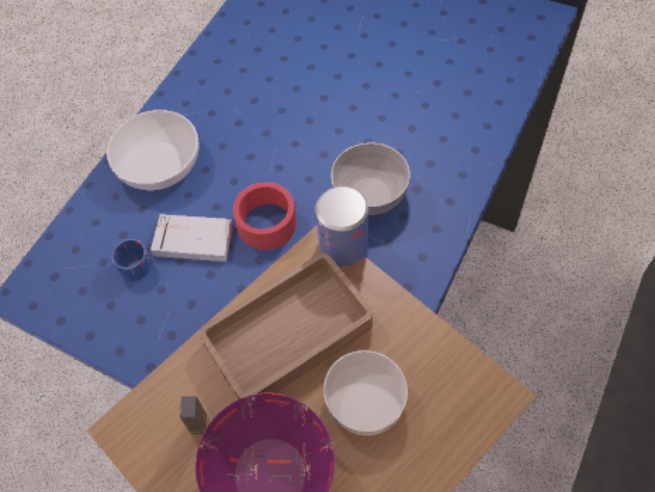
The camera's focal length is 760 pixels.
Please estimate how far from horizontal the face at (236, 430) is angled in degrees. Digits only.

52

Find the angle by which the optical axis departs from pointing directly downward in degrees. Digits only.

30

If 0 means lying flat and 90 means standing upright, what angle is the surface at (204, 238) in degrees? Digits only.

0

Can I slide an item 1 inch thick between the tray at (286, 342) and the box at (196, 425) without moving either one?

yes

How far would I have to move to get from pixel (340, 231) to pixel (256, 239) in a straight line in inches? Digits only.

6

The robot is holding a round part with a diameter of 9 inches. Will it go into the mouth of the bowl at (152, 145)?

no

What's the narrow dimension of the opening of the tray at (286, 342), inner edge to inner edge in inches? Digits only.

4

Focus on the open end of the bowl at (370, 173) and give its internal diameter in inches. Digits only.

5

